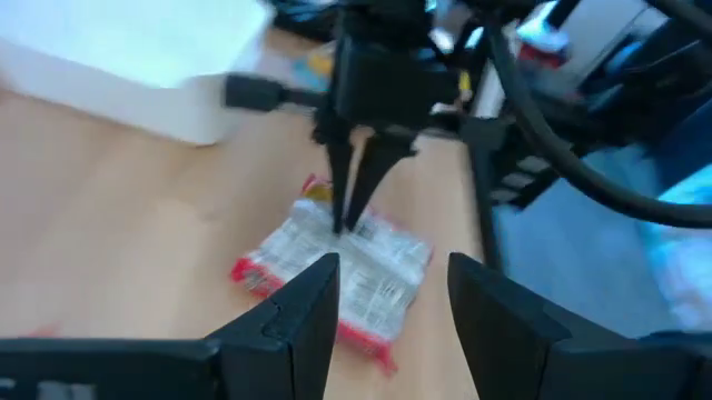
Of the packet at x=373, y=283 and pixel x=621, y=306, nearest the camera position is the packet at x=373, y=283.
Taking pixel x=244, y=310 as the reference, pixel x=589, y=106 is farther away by 0.32 m.
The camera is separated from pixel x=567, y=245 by 1.69 m.
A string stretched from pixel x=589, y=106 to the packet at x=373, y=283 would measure 0.52 m.
